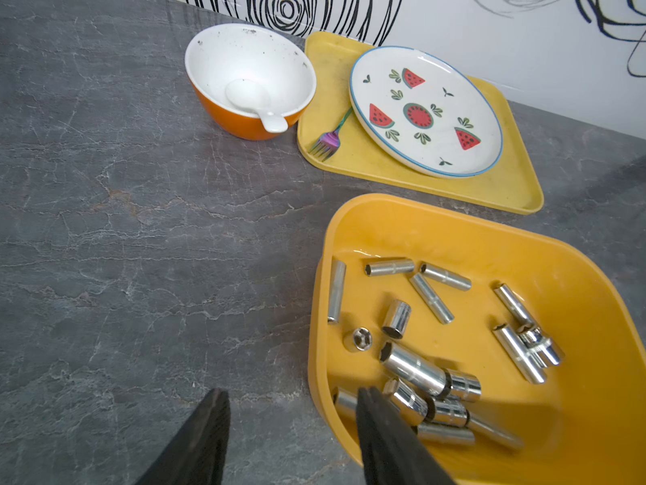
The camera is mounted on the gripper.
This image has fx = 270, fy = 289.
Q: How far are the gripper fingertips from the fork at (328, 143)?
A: 25.2cm
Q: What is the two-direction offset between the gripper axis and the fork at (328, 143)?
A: 3.9cm right; 4.9cm up
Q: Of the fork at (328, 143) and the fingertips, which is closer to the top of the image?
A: the fork at (328, 143)
